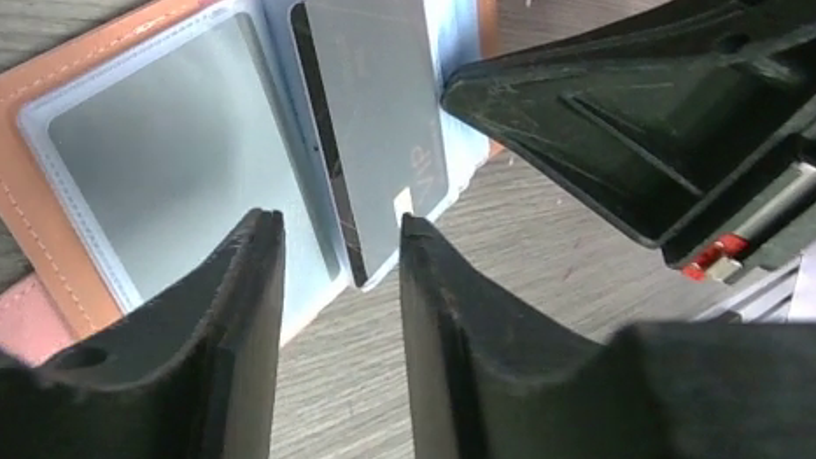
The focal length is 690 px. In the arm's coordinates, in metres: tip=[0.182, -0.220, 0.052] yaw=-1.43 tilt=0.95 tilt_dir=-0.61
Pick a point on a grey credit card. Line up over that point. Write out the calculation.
Grey credit card: at (359, 30)
Going straight down, the gripper lands at: (238, 193)
Error right in the image ≈ 0.033 m
Error up in the image ≈ 0.040 m
Image right, in the arm's axes = (cos(yaw), sin(yaw)) = (cos(-1.43), sin(-1.43)) = (0.140, -0.990)
Image up, in the arm's axes = (-sin(yaw), cos(yaw)) = (0.990, 0.140)
Move = error right · image right + error up · image up = 0.033 · (0.140, -0.990) + 0.040 · (0.990, 0.140) = (0.044, -0.027) m
New position = tip + move = (0.182, -0.220) + (0.044, -0.027) = (0.226, -0.247) m
Distance to move = √(0.044² + (-0.027)²) = 0.052 m
Lined up before the move (within 0.02 m)? 0.052 ≥ 0.02, so no
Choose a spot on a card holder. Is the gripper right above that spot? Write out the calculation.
Card holder: at (28, 134)
Going straight down, the gripper lands at: (238, 193)
Error right in the image ≈ -0.049 m
Error up in the image ≈ 0.023 m
Image right, in the arm's axes = (cos(yaw), sin(yaw)) = (cos(-1.43), sin(-1.43)) = (0.140, -0.990)
Image up, in the arm's axes = (-sin(yaw), cos(yaw)) = (0.990, 0.140)
Move = error right · image right + error up · image up = -0.049 · (0.140, -0.990) + 0.023 · (0.990, 0.140) = (0.016, 0.052) m
New position = tip + move = (0.182, -0.220) + (0.016, 0.052) = (0.198, -0.168) m
Distance to move = √(0.016² + 0.052²) = 0.054 m
Lined up (within 0.02 m)? 0.054 ≥ 0.02, so no
